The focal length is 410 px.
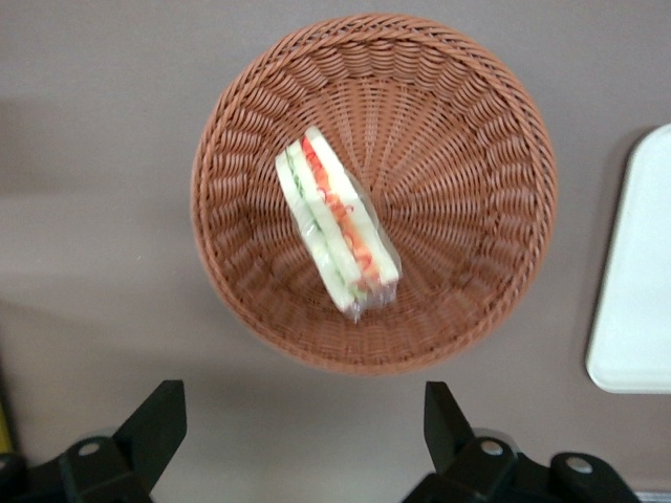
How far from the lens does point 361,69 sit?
0.325m

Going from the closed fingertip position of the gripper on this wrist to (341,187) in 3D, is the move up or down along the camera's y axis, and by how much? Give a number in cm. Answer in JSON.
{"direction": "up", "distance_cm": 10.3}

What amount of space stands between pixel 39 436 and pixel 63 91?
0.385 m

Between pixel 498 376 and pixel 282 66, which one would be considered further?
pixel 498 376

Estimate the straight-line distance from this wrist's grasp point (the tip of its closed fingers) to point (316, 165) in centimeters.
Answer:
19.1

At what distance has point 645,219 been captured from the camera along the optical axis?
1.227 ft

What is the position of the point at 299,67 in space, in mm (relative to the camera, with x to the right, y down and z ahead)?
(-30, -143, 305)

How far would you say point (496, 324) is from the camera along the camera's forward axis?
1.153 feet

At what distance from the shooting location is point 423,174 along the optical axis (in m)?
0.353

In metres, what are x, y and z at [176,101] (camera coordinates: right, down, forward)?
(-0.142, -0.137, 0.354)

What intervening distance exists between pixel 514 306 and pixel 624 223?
140mm

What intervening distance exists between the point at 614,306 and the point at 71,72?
0.549 meters

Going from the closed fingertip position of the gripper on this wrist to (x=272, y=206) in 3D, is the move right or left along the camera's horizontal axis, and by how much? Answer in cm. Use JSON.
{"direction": "left", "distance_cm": 4.8}

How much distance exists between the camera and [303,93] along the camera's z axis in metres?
0.339

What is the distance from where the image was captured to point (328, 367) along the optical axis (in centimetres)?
36.9

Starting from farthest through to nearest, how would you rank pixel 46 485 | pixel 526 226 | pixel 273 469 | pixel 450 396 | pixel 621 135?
pixel 273 469
pixel 621 135
pixel 526 226
pixel 450 396
pixel 46 485

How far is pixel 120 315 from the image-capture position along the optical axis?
41.9 cm

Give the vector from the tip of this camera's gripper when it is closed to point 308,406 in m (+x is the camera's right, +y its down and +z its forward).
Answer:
(-0.021, 0.112, 0.285)

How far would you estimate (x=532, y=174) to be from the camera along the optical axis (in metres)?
0.315

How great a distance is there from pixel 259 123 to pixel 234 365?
25.2 cm

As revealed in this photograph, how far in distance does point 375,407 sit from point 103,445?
373mm

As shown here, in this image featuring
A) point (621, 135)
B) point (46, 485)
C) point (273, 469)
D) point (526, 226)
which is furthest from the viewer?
point (273, 469)

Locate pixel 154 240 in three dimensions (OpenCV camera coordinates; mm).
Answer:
(-179, -16, 394)

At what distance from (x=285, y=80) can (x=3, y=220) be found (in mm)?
310

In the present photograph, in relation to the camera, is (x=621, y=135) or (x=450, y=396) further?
(x=621, y=135)

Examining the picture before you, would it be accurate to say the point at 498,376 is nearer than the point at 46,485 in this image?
No

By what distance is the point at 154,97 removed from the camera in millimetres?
354
